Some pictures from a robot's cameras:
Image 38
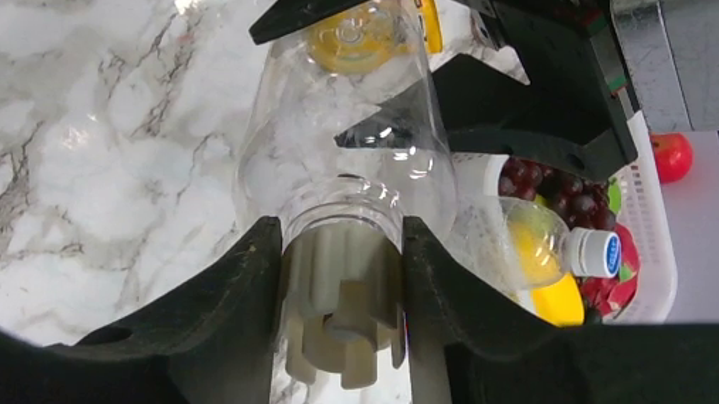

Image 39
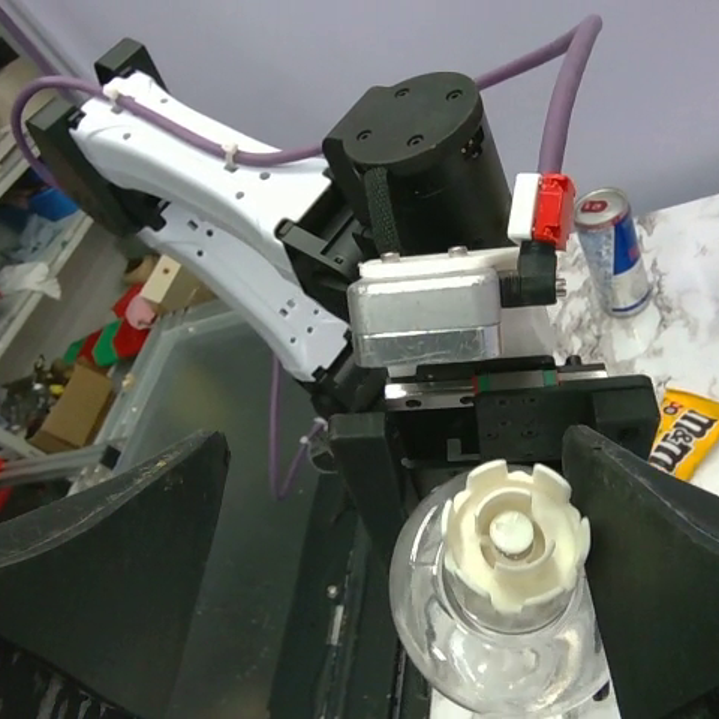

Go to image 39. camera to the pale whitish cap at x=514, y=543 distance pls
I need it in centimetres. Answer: 11.8
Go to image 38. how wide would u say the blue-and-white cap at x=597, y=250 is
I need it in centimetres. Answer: 3.7
